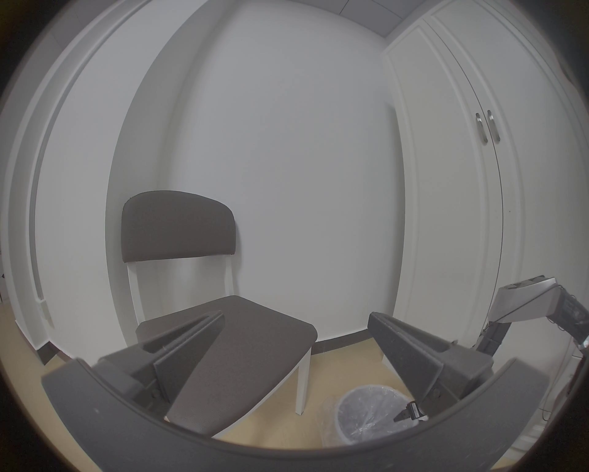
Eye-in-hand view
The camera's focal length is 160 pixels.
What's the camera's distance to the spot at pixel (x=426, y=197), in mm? 500 mm
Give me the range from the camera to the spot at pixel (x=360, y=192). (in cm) 77.6 cm
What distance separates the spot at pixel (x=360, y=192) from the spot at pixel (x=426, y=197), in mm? 337 mm
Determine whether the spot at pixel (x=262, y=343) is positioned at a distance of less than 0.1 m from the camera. no
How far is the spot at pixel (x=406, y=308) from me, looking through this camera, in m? 0.569 m
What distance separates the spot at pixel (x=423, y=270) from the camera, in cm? 50.9 cm
